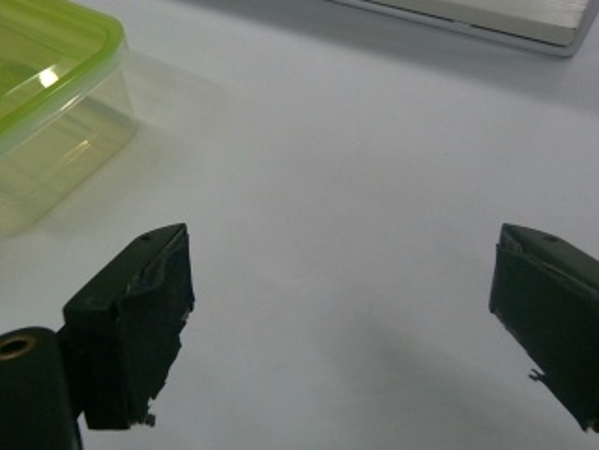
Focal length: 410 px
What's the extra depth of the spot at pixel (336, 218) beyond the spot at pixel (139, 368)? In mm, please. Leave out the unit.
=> 95
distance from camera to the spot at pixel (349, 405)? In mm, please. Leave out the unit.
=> 127
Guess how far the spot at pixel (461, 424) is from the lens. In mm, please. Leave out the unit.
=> 120
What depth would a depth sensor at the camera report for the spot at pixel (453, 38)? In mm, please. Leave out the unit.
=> 223
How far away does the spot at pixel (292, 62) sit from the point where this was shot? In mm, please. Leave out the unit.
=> 228
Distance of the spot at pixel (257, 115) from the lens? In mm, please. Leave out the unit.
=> 206
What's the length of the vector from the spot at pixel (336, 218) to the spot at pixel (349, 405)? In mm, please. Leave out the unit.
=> 71
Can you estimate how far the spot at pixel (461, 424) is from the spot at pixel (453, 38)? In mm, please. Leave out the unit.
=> 196
